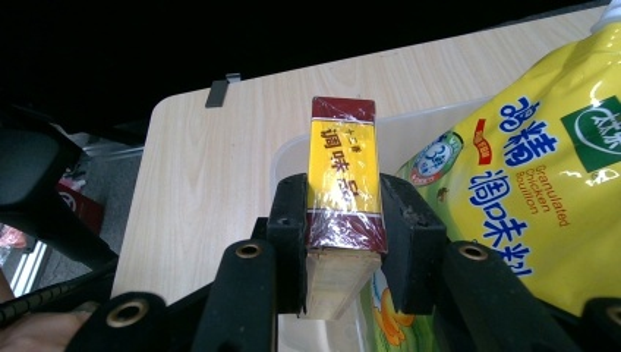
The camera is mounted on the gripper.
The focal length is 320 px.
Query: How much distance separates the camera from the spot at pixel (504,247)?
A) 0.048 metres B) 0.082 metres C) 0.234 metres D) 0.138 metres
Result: D
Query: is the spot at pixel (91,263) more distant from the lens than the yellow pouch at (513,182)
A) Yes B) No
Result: A
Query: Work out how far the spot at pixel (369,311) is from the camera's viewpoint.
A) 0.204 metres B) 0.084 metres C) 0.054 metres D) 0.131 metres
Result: A
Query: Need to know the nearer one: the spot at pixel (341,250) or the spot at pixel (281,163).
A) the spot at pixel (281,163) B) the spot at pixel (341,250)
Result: B
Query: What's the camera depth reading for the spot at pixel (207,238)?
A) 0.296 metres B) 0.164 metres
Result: A
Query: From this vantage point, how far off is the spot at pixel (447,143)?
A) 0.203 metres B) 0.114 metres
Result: A
